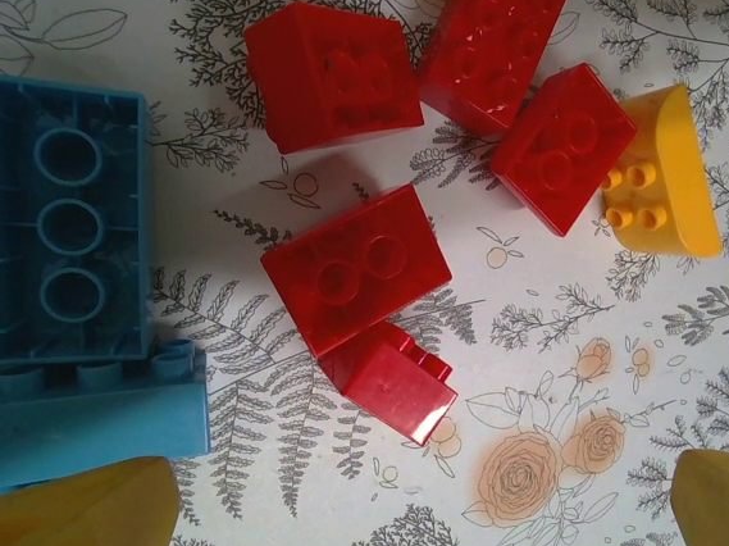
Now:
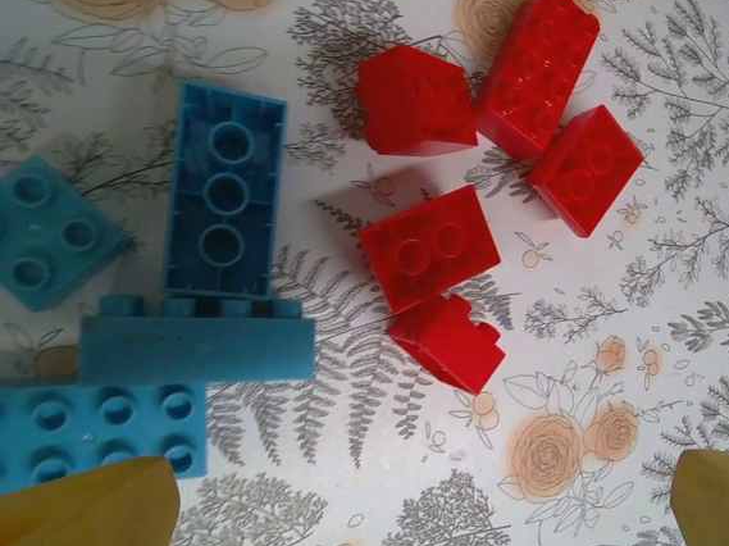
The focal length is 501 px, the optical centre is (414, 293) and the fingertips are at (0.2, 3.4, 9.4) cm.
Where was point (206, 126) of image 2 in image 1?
[30, 136]
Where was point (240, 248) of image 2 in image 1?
[99, 295]
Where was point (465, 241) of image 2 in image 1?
[405, 256]
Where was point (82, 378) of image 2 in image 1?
out of view
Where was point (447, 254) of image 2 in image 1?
[382, 274]
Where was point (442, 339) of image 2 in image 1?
[377, 383]
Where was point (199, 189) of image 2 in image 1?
[32, 222]
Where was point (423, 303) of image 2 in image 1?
[352, 339]
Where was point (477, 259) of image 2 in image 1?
[421, 277]
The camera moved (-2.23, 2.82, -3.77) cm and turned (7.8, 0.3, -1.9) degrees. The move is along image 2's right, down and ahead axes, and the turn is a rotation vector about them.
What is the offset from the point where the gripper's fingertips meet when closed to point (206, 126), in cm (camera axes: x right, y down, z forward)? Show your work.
Match in image 1: (30, 136)
Lens distortion: small
Without the rotation = (30, 136) rotated by (-7.8, -0.3, 1.9) degrees = (43, 196)
Shift in x = 43 - 206 = -163 px
Pixels from centre = 43 - 414 = -371 px
Depth = (focal length × move right - pixels from centre × move ahead) / shift = (501 × (-2.23) - (-371) × (-3.77)) / (-163) = (-1117.23 - 1398.67) / (-163) = -2515.9 / (-163) = 15.4 cm
Right of the camera = (x - centre x) × depth / focal length = (206 - 414) × 15.4 / 501 = -6.4 cm
Down from the camera = (y - centre y) × depth / focal length = (126 - 293) × 15.4 / 501 = -5.1 cm
From the fingertips = (right, down, depth) - fingertips = (-6.4, -5.1, 15.4) - (0.2, 3.4, 9.4) = (-6.6, -8.5, 6.0) cm
Is that point where the fingertips would close? no
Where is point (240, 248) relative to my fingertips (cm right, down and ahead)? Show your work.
Match in image 1: (99, 295)
Lens distortion: small
Without the rotation = (99, 295) rotated by (-7.8, -0.3, 1.9) degrees = (92, 353)
Shift in x = 92 - 240 = -148 px
Pixels from centre = 92 - 414 = -322 px
Depth = (focal length × move right - pixels from centre × move ahead) / shift = (501 × (-2.23) - (-322) × (-3.77)) / (-148) = (-1117.23 - 1213.94) / (-148) = -2331.17 / (-148) = 15.8 cm
Right of the camera = (x - centre x) × depth / focal length = (240 - 414) × 15.8 / 501 = -5.5 cm
Down from the camera = (y - centre y) × depth / focal length = (248 - 293) × 15.8 / 501 = -1.4 cm
From the fingertips = (right, down, depth) - fingertips = (-5.5, -1.4, 15.8) - (0.2, 3.4, 9.4) = (-5.7, -4.8, 6.4) cm
Is that point where the fingertips would close? no
